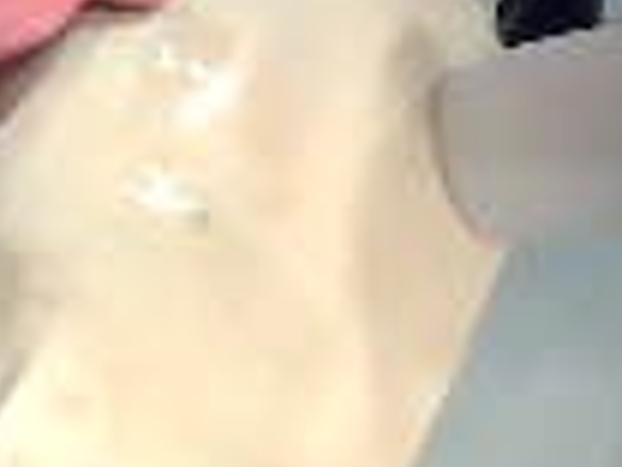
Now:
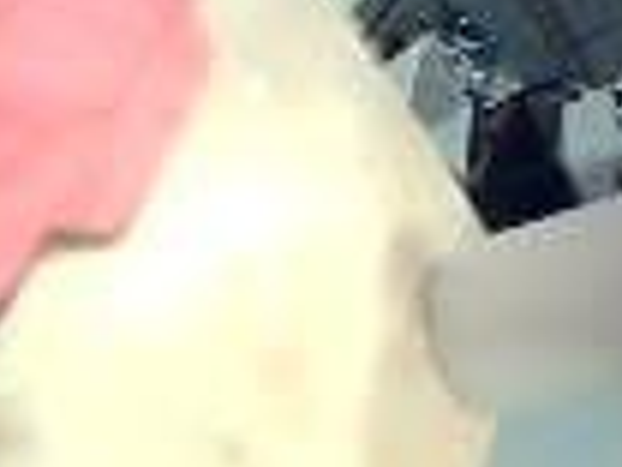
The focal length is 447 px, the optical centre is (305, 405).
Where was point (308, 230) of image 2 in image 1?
[304, 17]
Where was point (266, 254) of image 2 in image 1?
[255, 34]
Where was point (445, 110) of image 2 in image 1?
out of view
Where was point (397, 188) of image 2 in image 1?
out of view
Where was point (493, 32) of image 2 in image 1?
out of view
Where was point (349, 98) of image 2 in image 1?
out of view
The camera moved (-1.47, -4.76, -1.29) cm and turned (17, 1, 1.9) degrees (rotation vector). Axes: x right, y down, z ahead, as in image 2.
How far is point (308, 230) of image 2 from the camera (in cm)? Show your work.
In image 1: (304, 17)
Lens distortion: too large to triangulate
Depth by eye ≈ 31.6 cm
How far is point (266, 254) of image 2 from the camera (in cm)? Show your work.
In image 1: (255, 34)
Lens distortion: too large to triangulate
Depth by eye ≈ 28.9 cm
